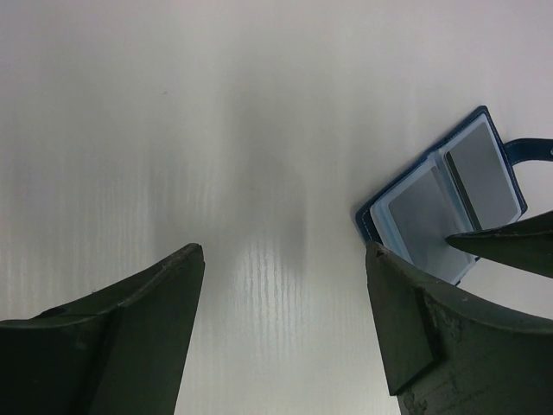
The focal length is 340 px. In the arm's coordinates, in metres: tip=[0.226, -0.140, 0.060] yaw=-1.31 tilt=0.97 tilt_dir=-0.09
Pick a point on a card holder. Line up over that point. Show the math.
Card holder: at (460, 189)
Spot straight below the gripper: (247, 242)
Gap right in the image ≈ 0.164 m
Gap up in the image ≈ 0.033 m
Image right, in the arm's axes = (cos(yaw), sin(yaw)) = (cos(-1.31), sin(-1.31)) = (0.258, -0.966)
Image up, in the arm's axes = (-sin(yaw), cos(yaw)) = (0.966, 0.258)
Move = gap right * image right + gap up * image up = 0.164 * (0.258, -0.966) + 0.033 * (0.966, 0.258) = (0.074, -0.150) m
Target = tip + move = (0.226, -0.140) + (0.074, -0.150) = (0.300, -0.290) m
Distance to move = sqrt(0.074^2 + (-0.150)^2) = 0.167 m
Already lined up (within 0.02 m)? 0.167 >= 0.02, so no
